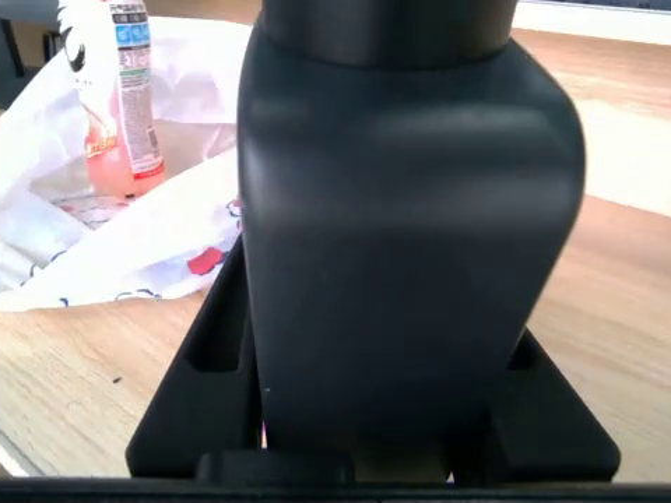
From the spot at (37, 401), how far is the spot at (629, 50)? (in metres) Leave out the unit. 0.545
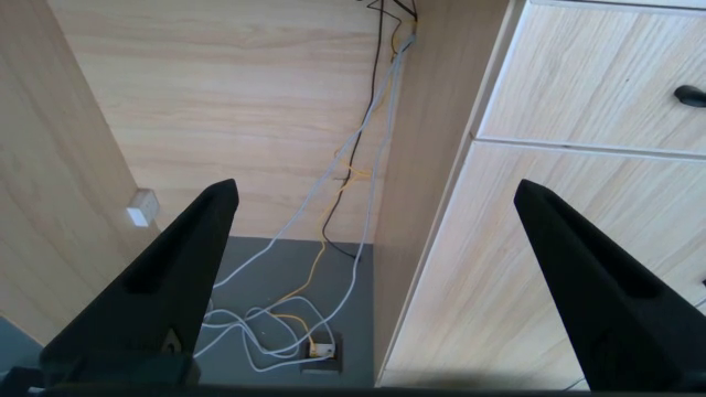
From the spot at (480, 248), how far is the spot at (578, 206)? (in metres) Leave out the unit. 0.123
